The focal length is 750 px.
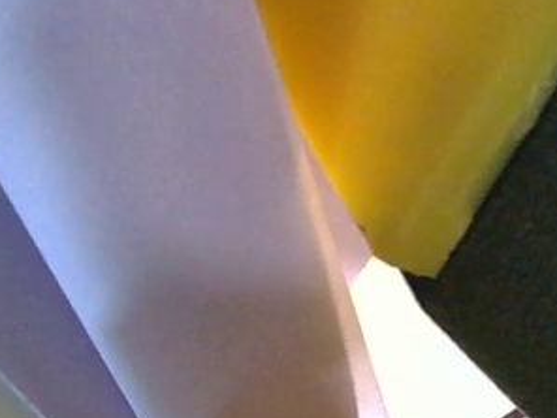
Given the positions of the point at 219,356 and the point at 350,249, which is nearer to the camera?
the point at 219,356

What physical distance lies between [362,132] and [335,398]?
0.112ft

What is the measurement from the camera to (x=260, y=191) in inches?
2.60

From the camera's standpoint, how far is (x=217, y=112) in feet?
0.20

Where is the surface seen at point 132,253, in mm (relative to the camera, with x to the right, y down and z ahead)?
(-12, 4, 63)

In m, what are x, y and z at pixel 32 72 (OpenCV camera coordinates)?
(-0.017, -0.010, 0.054)

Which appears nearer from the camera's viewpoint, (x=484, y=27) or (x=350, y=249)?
(x=484, y=27)

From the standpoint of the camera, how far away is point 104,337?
0.214 feet

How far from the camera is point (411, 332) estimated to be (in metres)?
0.12

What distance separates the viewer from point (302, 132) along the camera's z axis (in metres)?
0.07

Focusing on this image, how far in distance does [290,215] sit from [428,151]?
1.7 centimetres

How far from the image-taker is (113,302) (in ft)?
0.21

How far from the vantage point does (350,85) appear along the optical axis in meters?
0.06

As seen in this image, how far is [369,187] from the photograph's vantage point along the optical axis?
61 millimetres

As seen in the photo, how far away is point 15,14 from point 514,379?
0.05 m
